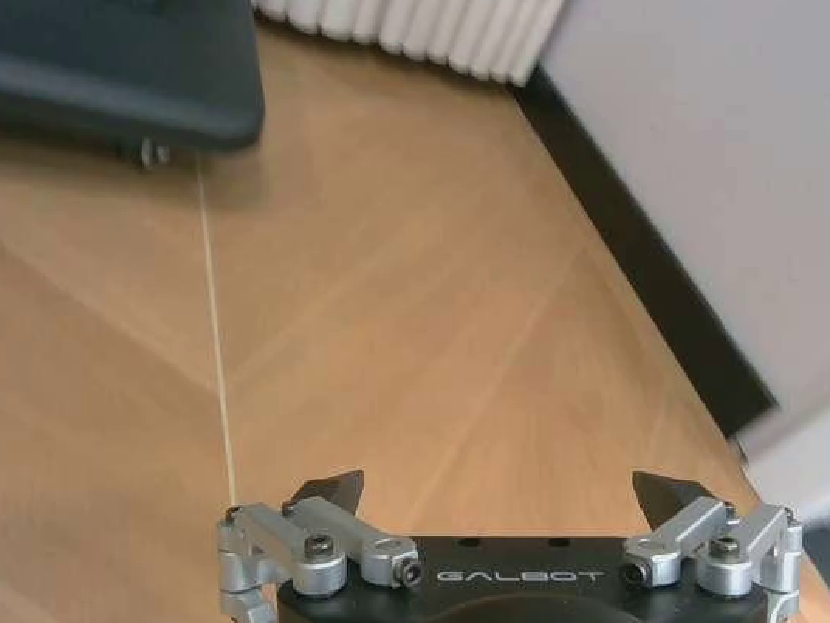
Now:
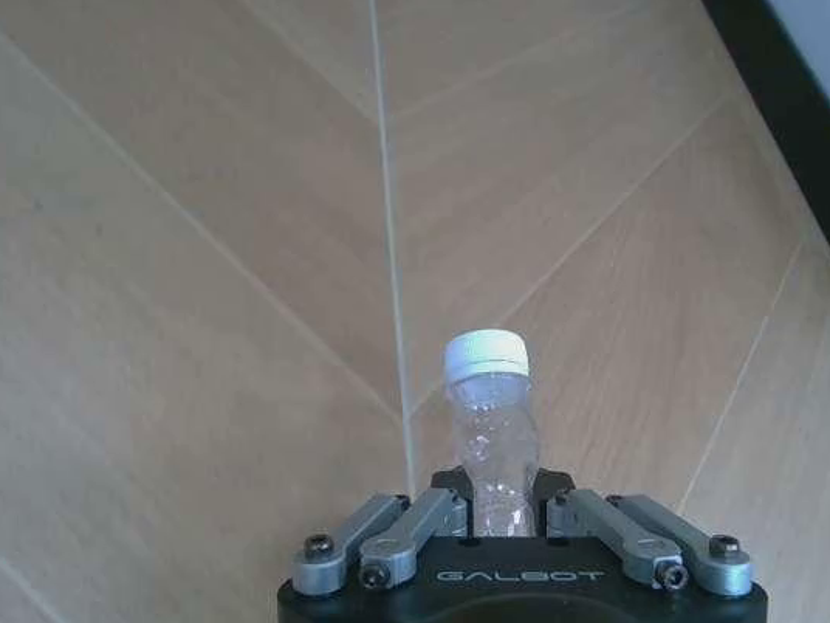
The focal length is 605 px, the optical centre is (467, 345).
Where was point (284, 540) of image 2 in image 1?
out of view
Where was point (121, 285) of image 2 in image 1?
out of view
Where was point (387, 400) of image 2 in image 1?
out of view
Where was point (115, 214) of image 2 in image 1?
out of view
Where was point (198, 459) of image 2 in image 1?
out of view
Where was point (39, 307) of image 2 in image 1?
out of view
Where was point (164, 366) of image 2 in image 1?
out of view
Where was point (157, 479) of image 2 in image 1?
out of view
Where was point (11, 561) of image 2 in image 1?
out of view
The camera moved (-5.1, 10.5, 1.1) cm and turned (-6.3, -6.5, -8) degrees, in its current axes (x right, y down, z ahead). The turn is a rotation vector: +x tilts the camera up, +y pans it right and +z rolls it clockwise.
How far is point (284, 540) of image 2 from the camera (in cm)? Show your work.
Match in image 1: out of view, so can't triangulate
Estimated depth ≈ 23.9 cm
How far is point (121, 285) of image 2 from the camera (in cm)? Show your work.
Match in image 1: out of view, so can't triangulate
Estimated depth ≈ 25.3 cm
